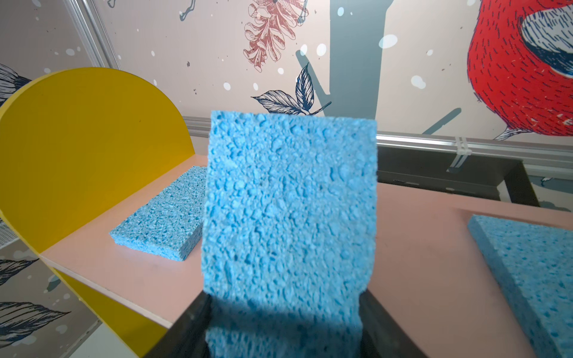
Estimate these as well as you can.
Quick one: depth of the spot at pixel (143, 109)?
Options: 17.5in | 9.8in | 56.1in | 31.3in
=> 9.8in
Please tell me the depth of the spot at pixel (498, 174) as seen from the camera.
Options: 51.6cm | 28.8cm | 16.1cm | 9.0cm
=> 28.8cm
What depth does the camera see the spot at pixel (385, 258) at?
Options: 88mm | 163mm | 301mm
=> 163mm
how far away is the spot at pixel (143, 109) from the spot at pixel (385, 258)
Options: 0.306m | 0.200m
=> 0.306m
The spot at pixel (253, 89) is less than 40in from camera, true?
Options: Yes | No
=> Yes
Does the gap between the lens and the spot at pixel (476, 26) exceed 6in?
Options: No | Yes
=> Yes
